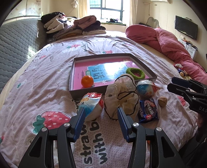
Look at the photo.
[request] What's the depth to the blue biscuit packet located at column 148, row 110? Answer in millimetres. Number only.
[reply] 169
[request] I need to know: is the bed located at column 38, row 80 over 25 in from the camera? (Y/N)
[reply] N
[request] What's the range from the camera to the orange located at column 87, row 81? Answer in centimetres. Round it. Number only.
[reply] 23
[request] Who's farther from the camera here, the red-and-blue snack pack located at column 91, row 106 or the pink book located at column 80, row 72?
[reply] pink book
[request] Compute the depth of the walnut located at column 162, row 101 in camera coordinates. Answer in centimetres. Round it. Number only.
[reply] 19
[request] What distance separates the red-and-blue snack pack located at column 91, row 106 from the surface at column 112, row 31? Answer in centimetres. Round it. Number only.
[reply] 165
